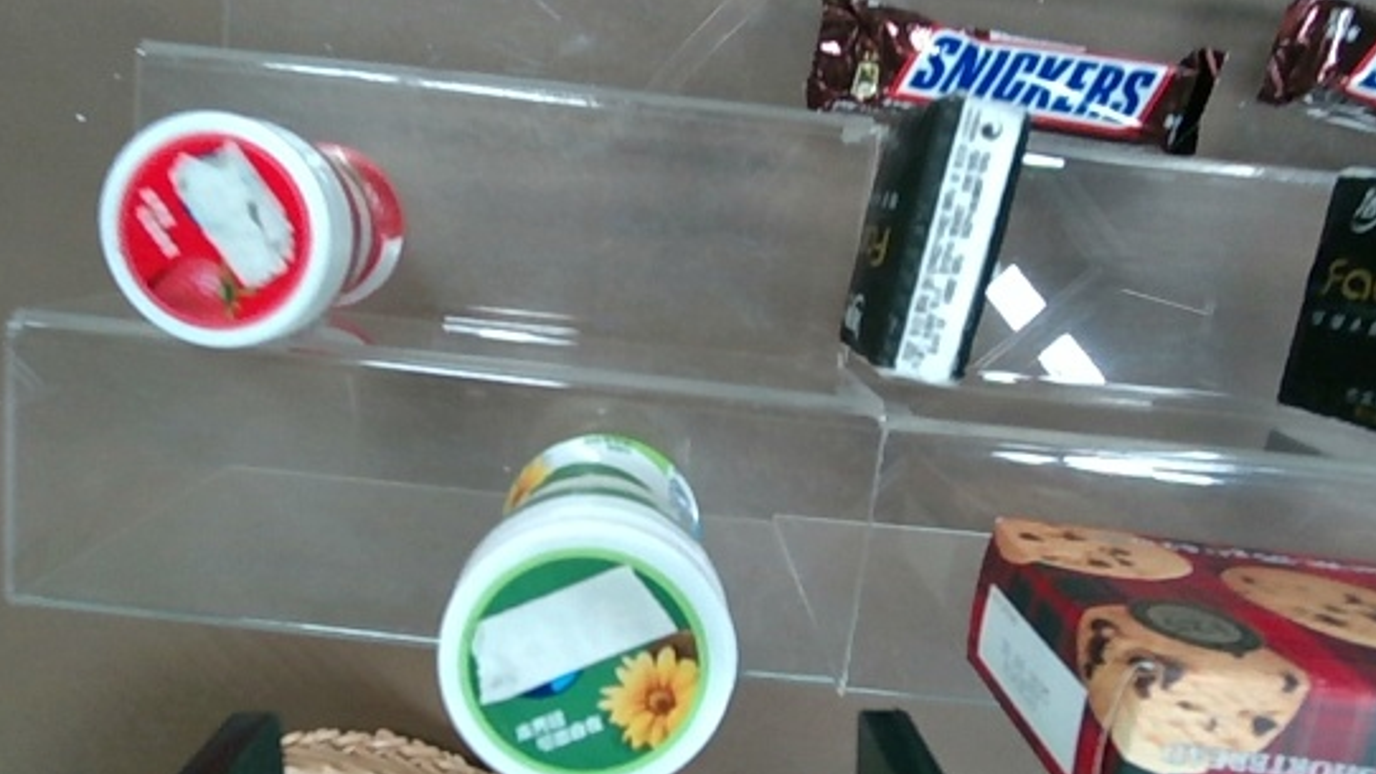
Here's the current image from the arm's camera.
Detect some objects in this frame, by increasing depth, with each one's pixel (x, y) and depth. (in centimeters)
white tub with red label: [222, 229], 22.6 cm
black small box: [948, 168], 25.3 cm

